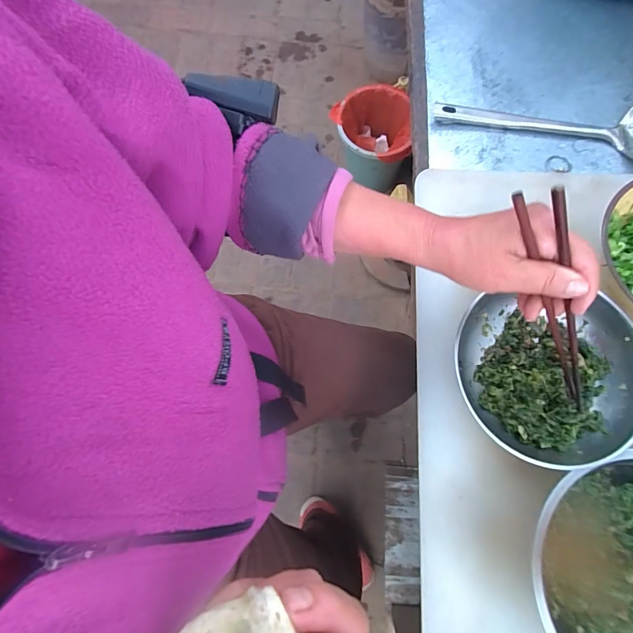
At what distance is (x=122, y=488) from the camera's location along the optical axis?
0.20 metres

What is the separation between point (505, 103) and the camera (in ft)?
1.67

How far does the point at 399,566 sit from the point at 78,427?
1.03m

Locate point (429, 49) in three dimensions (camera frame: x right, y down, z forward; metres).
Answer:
(0.174, -0.407, 0.547)

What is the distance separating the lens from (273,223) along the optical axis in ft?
0.96

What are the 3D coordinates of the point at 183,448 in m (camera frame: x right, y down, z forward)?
(-0.075, 0.076, 0.231)

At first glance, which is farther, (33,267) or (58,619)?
(58,619)

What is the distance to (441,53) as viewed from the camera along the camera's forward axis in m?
0.55

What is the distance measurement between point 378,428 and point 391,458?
0.09m

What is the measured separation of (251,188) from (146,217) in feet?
0.40

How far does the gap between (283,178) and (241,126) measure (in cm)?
6.2

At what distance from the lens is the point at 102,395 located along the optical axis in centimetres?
20.0

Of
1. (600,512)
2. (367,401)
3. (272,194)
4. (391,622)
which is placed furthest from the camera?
(391,622)

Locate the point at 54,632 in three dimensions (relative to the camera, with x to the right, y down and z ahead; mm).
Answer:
(-115, 141, 187)

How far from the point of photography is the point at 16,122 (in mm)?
153

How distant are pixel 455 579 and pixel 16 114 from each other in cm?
47.8

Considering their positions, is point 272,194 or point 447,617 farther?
point 447,617

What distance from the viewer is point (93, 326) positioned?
0.610 feet

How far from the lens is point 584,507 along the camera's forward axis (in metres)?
0.35

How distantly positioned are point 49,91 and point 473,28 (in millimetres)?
638

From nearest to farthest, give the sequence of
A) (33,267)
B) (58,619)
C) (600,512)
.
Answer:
(33,267) → (58,619) → (600,512)

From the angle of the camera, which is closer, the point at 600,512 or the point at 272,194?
the point at 272,194

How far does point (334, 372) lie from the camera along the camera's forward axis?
560 millimetres
